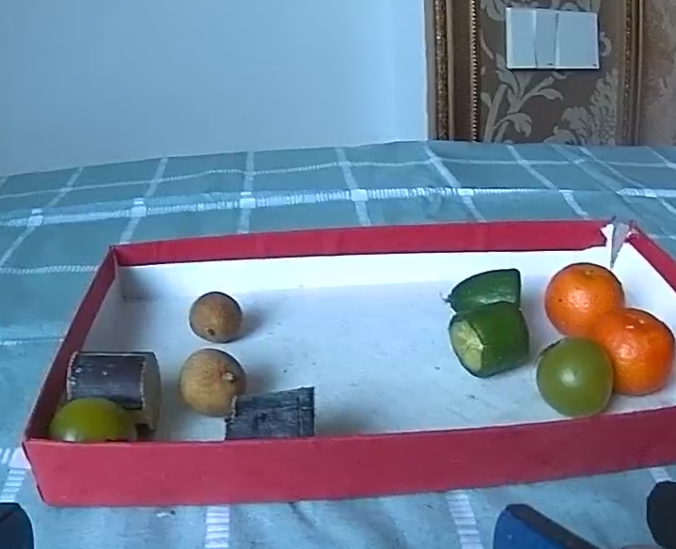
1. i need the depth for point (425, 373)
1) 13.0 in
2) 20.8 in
1
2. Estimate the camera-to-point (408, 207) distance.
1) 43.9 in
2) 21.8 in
2
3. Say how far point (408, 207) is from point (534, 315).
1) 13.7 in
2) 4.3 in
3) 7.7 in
3
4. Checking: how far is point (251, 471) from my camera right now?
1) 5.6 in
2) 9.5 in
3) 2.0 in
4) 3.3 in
2
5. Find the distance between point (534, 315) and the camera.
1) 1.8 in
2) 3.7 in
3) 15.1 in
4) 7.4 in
3
